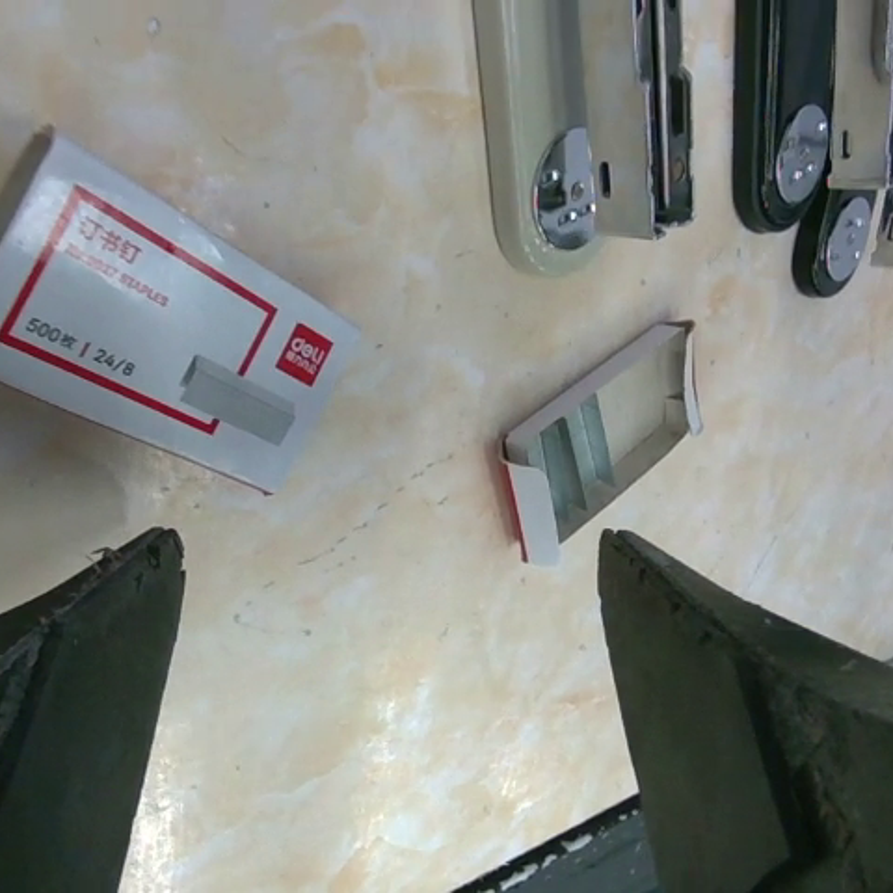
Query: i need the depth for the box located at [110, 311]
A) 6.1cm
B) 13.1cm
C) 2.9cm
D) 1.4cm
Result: B) 13.1cm
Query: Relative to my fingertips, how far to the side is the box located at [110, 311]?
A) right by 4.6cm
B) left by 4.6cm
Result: B) left by 4.6cm
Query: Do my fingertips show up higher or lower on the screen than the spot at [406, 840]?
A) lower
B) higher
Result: B) higher
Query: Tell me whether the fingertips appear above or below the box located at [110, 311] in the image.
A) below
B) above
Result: A) below
